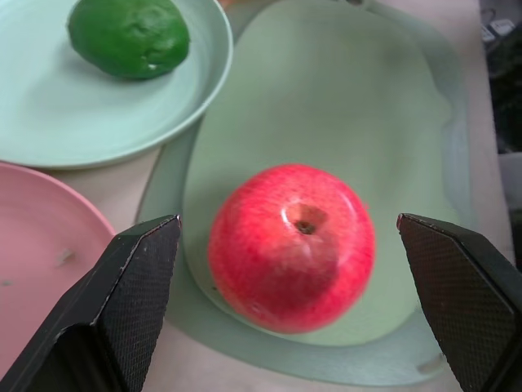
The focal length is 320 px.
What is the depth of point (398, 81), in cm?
25.9
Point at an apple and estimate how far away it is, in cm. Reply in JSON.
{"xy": [292, 245], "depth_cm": 12.3}
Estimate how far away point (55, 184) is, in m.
0.164
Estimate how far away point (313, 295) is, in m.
0.122
